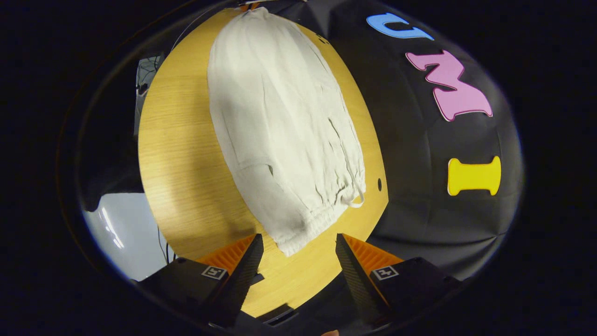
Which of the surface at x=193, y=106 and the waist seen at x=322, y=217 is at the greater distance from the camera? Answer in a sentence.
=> That's the waist seen at x=322, y=217.
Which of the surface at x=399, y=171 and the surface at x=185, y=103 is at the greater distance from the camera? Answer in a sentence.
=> That's the surface at x=399, y=171.
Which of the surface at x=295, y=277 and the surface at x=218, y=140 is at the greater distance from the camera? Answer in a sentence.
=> That's the surface at x=295, y=277.
